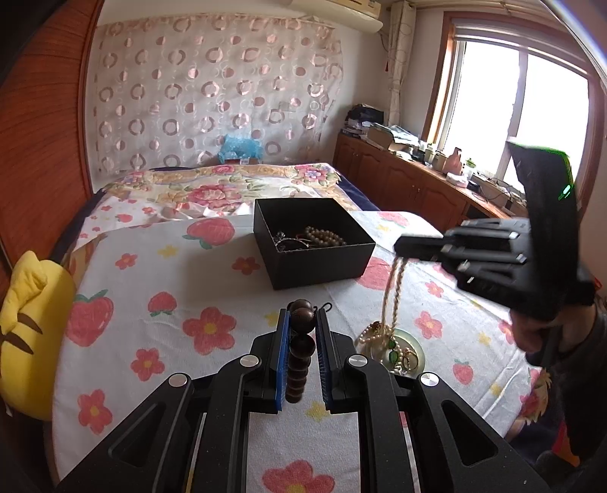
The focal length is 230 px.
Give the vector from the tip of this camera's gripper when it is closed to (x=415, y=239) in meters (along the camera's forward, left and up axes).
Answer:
(0.051, -0.095, 0.050)

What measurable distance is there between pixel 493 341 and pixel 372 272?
227 millimetres

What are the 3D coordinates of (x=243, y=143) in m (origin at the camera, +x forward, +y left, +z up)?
(1.860, 0.530, 1.016)

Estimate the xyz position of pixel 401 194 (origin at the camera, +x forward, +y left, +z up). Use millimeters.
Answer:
(1594, -732, 475)

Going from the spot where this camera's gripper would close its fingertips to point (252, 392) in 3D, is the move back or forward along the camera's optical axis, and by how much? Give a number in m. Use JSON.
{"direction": "back", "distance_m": 0.064}

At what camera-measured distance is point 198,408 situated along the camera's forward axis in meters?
0.061

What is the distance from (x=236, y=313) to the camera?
0.774 ft

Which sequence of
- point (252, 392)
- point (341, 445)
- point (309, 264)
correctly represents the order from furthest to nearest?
point (309, 264)
point (341, 445)
point (252, 392)

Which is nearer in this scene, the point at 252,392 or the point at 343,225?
the point at 252,392

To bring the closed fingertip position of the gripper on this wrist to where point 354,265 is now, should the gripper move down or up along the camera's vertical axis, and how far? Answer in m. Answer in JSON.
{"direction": "up", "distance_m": 0.025}

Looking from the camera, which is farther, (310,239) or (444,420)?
(310,239)

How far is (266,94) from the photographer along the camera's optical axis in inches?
65.70

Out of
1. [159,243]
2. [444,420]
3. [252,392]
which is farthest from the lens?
[159,243]

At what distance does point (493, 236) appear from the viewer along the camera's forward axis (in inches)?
5.77

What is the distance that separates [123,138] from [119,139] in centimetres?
4.0

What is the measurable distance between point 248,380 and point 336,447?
0.458ft

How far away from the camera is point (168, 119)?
145.4 cm

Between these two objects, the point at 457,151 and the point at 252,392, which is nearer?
the point at 252,392

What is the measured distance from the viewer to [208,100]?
1509 mm

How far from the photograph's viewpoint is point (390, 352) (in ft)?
0.661

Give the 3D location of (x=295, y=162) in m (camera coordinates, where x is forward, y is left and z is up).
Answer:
(2.156, 0.077, 0.934)

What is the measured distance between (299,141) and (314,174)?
2.783 feet

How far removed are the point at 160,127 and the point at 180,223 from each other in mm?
1823

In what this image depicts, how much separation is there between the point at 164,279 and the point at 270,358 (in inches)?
9.09

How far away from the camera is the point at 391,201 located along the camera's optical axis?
169.2 cm

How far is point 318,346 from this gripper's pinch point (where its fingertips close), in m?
0.034

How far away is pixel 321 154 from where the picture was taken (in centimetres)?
222.0
